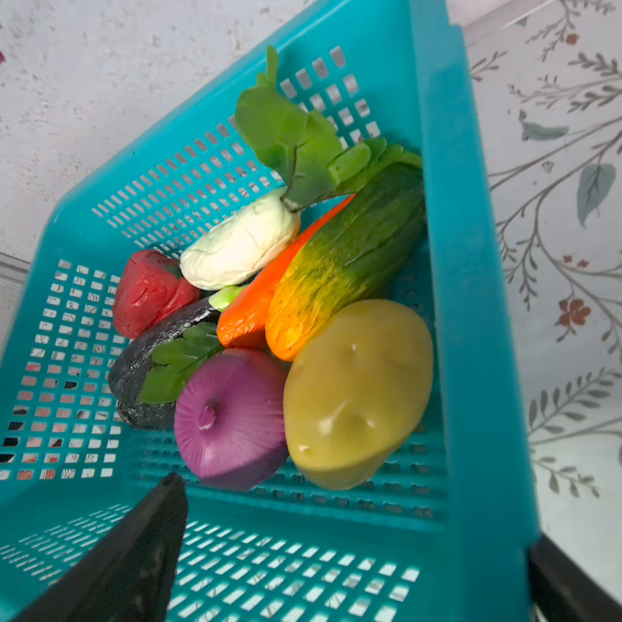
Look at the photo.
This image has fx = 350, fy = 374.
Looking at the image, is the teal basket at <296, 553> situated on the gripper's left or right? Going by the photo, left.
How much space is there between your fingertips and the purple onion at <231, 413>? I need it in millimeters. 91 mm away.
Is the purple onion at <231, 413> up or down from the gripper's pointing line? In gripper coordinates, pointing straight at the purple onion at <231, 413> requires the gripper to move down.
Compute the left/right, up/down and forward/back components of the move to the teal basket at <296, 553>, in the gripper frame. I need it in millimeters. The TCP reaches the teal basket at <296, 553> after a tool-frame translation of 13 mm left, 84 mm down and 34 mm forward.
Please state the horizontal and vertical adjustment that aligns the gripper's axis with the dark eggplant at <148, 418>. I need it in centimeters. The gripper should go 12.3 cm left and 9.0 cm down.
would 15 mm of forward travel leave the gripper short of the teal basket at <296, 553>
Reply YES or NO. YES
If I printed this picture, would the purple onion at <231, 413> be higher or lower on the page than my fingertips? The purple onion at <231, 413> is higher in the picture.
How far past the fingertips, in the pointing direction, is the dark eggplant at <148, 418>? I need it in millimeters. 123 mm forward.
